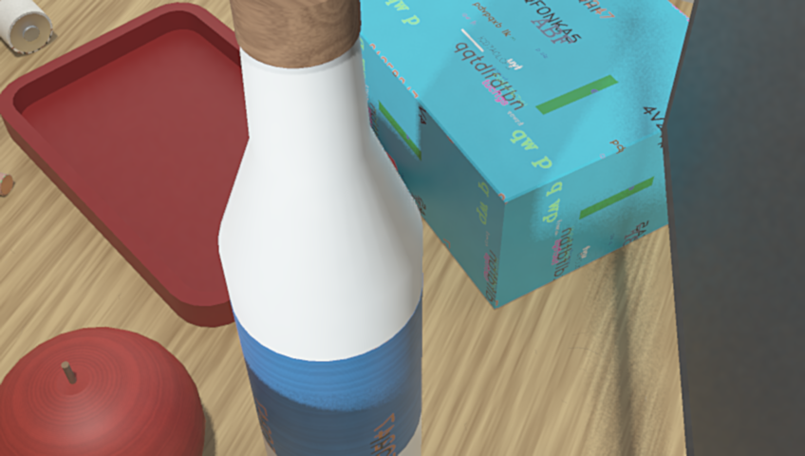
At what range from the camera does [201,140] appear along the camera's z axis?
51.8 centimetres

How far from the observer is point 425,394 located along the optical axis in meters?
0.426

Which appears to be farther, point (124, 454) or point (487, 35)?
point (487, 35)

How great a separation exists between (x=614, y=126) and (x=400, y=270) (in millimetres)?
169

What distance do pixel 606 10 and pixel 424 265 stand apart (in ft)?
0.469

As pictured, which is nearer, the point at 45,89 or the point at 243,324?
the point at 243,324

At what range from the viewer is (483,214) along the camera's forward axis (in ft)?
1.381

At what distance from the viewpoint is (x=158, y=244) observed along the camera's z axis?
0.475 meters

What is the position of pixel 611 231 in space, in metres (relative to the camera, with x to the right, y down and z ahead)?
(0.093, 0.001, 0.459)

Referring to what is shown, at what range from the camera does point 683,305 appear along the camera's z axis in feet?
0.969

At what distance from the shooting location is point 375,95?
47.8cm

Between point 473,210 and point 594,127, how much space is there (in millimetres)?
60

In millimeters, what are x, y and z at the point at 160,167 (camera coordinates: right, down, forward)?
(-119, -30, 506)

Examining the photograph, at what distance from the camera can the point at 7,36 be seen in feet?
1.805

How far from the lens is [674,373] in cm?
43.1

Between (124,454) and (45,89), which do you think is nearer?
(124,454)

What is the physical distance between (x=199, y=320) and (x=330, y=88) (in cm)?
22.6
